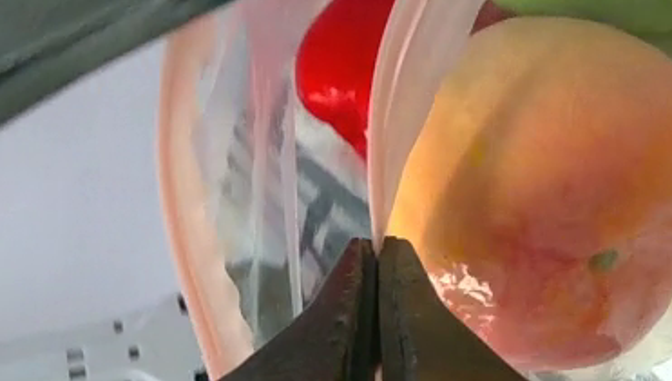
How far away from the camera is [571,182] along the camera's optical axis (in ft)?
0.47

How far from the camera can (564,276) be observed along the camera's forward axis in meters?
0.15

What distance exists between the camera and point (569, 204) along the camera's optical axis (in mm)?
143

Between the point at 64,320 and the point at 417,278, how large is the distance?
2.377 ft

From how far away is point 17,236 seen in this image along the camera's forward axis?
71.7cm

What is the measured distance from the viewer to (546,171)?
0.464 feet

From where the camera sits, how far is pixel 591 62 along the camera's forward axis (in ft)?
0.47

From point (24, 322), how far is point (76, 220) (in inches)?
4.45

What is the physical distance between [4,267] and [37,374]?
0.32 metres

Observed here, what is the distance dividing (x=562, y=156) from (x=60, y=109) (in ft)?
2.00

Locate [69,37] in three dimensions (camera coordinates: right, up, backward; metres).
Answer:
(-0.025, 0.015, -0.076)

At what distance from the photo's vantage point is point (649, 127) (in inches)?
5.65

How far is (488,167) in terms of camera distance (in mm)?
142

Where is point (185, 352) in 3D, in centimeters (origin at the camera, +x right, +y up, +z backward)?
(-8.2, -8.9, -44.2)

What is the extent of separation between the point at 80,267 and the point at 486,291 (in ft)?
2.22

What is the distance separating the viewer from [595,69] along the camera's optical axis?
143 mm

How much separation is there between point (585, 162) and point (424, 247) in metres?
0.03

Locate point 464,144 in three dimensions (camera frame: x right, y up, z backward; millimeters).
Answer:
(24, 8, -142)
